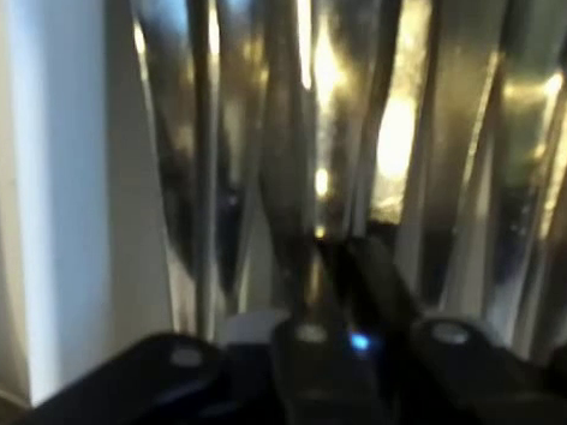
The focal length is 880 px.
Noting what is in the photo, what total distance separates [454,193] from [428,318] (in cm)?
4.6

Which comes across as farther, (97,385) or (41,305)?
(41,305)

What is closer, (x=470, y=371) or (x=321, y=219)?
(x=470, y=371)

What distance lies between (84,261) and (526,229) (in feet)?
0.281

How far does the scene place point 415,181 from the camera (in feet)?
0.581

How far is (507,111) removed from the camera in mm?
172

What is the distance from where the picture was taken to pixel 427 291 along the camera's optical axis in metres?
0.183

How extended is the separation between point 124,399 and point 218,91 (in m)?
0.074

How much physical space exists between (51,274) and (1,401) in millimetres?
53

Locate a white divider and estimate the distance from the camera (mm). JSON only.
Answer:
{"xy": [35, 126], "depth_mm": 139}

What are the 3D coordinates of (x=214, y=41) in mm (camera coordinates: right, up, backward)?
(-13, 32, -163)

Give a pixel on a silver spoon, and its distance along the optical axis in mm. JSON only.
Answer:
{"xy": [346, 6], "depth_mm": 162}

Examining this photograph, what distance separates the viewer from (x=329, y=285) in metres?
0.159

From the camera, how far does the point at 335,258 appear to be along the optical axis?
0.559 ft

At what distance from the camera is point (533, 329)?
7.39 inches

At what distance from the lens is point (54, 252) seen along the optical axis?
0.149 m

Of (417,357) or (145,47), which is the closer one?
(417,357)

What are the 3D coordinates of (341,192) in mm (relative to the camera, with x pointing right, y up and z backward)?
(11, 4, -172)

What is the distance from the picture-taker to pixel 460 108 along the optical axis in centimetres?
17.1
